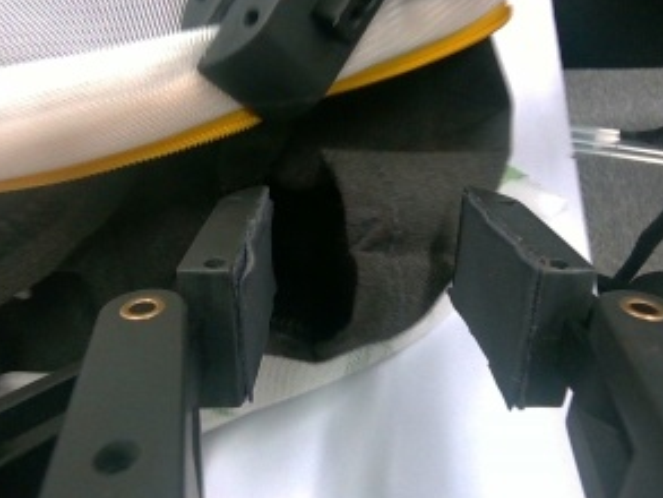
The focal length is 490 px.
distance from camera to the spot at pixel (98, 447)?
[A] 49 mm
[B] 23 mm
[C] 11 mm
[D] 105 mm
[A]
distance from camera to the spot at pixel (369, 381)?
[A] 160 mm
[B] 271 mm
[A]
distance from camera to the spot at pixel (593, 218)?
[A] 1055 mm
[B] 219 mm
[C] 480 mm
[A]
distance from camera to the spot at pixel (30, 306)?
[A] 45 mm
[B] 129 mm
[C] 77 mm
[B]
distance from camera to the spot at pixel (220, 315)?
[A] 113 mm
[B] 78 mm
[B]
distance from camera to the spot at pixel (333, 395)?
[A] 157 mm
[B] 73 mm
[A]
